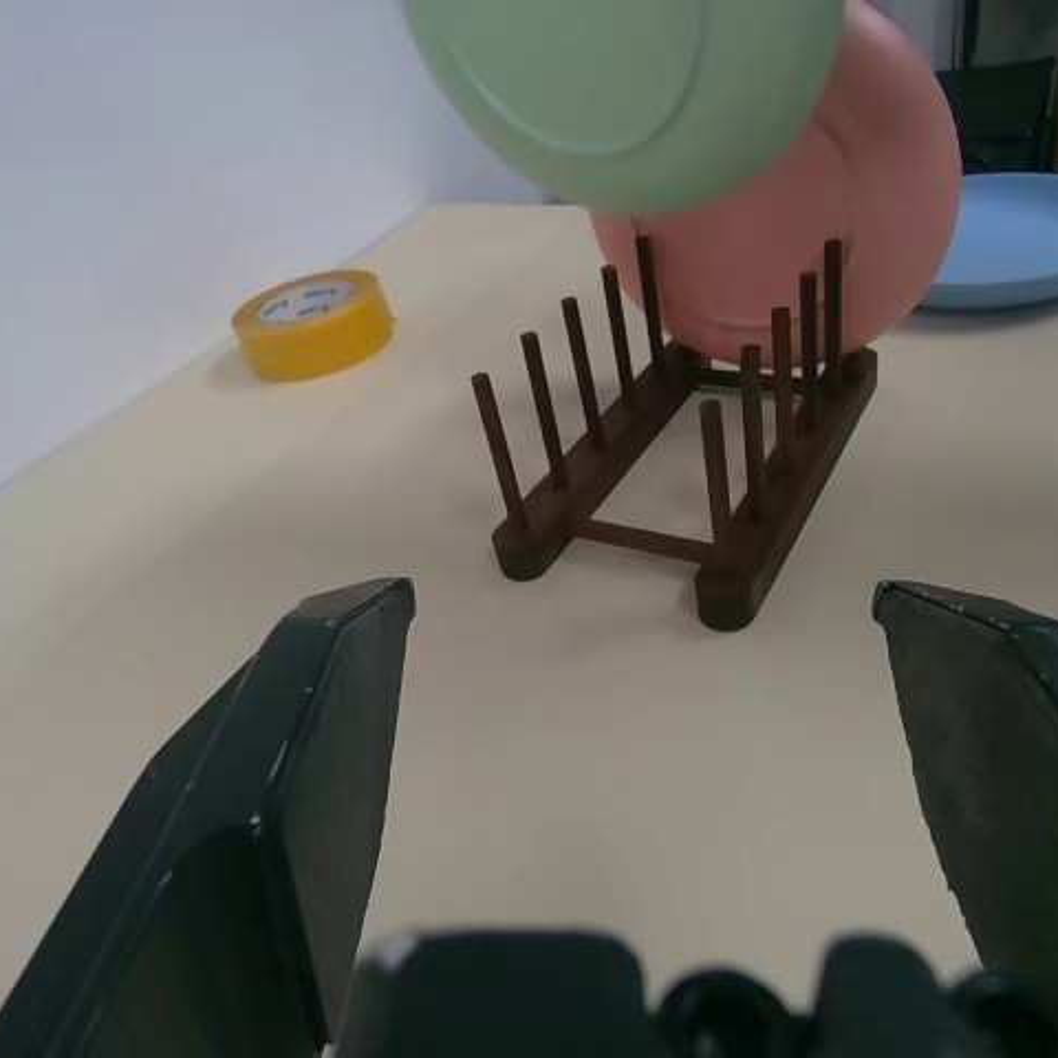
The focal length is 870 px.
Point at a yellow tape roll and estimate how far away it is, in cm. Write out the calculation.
Pixel: (314, 322)
Edge pixels: (242, 350), (386, 302)
Apparent span = sqrt((386 - 242)^2 + (350 - 302)^2) = 152 px
Real span: about 10.2 cm
Depth = focal length * real span / apparent span = 870 * 10.2 / 152 = 58.4 cm
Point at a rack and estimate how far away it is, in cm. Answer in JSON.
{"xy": [679, 463], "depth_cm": 42.5}
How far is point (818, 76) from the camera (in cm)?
28.5
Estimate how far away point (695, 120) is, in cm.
29.1
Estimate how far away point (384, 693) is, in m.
0.091
